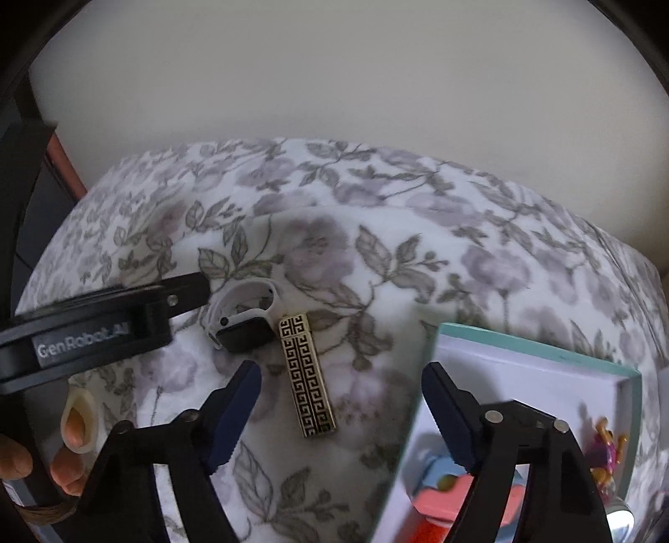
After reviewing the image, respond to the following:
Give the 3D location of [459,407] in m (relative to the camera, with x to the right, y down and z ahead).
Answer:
(0.042, 0.040, 0.077)

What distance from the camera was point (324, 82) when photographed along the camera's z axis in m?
0.247

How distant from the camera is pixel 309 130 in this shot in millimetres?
312

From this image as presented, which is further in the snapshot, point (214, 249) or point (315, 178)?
point (315, 178)

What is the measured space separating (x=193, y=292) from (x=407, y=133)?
299mm

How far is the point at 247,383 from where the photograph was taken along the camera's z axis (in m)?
0.095

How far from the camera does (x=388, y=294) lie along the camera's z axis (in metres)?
0.188

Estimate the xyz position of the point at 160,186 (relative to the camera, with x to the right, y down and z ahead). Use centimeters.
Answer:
(-28.1, -17.1, 30.6)

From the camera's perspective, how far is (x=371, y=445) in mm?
138

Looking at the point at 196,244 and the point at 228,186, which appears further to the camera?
the point at 228,186

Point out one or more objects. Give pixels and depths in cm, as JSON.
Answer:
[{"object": "gold key-pattern bar", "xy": [307, 376], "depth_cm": 14.9}, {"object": "floral cloth", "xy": [376, 259], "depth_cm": 20.3}, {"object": "white-strapped watch", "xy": [244, 324], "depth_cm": 15.2}, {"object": "teal-rimmed tray", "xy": [539, 348], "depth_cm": 13.1}]

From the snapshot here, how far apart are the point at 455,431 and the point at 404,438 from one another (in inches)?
2.96

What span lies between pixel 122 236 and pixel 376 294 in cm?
35.0

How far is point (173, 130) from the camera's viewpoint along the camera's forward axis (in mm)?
369

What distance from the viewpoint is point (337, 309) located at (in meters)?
0.185

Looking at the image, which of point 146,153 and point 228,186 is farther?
point 146,153

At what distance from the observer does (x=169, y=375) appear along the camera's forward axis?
0.165 meters

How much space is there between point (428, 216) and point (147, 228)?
33.4 centimetres
